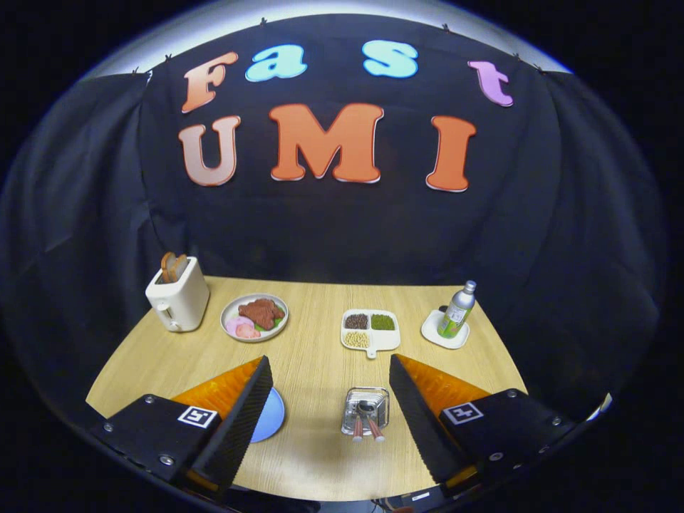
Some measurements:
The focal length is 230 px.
Q: At what distance from the camera does point 287,301 appear in mm? Number only.
A: 710
Q: If you measured straight from point 175,248 to point 288,374 with a ruler, what would you get in mm? Number only.
A: 873
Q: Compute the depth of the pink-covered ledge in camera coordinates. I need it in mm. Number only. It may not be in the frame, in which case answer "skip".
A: skip
Q: Where in the image do you see a small white tray, and how far from the camera (in mm)? It may not be in the frame, in which case answer "skip".
A: 454,341, 528 mm
Q: what depth is the white toaster at
I need it in mm. Number only. It may not be in the frame, in which case answer "skip".
A: 480
Q: Locate a wooden table and estimate the distance from the camera (mm). It may not be in the frame, in which case answer "skip".
A: 318,356, 510 mm
